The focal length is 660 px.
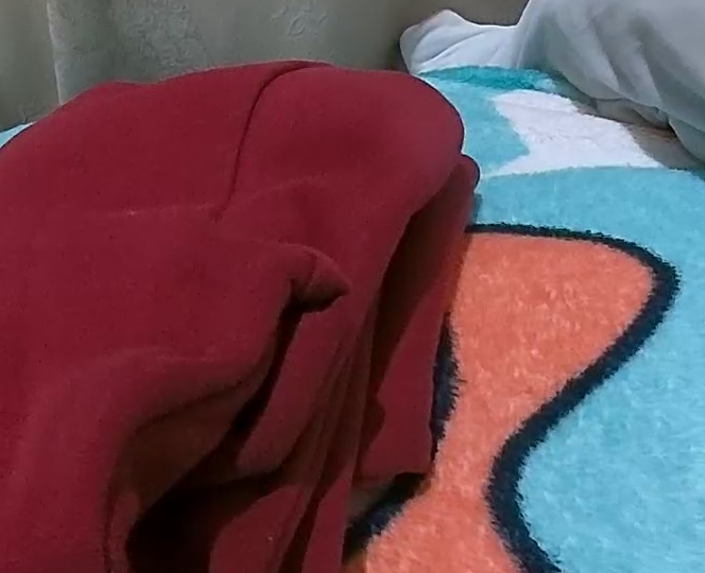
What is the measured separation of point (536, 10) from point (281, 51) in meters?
0.17

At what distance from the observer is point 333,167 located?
0.655 feet

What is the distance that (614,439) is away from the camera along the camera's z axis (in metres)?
0.19

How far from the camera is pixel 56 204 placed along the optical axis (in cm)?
20.2

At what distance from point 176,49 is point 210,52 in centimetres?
2.6

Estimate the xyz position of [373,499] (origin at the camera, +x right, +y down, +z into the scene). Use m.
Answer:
(0.006, 0.063, 0.186)

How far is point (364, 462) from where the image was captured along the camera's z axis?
0.17 metres

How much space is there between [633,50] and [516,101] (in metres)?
0.08

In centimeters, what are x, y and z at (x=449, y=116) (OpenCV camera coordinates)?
(3.3, -6.3, 23.1)

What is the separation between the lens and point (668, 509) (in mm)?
166

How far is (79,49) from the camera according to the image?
439mm

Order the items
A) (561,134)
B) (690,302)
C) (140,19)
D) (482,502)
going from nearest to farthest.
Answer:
(482,502) < (690,302) < (561,134) < (140,19)

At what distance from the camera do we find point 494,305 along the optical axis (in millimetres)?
235

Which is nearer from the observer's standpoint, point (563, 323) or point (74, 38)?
point (563, 323)

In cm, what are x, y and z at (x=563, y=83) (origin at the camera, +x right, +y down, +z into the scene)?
(11.4, -12.1, 34.9)

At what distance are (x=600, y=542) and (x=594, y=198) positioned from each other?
16.2 cm

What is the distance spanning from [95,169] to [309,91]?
0.261ft

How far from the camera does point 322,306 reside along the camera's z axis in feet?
0.48

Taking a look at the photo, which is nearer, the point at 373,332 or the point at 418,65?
the point at 373,332

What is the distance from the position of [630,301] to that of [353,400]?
116mm

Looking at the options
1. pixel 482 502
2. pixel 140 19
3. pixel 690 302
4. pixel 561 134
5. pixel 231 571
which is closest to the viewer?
pixel 231 571

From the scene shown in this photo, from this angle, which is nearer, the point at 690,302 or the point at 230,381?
the point at 230,381

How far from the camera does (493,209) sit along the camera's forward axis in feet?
0.92
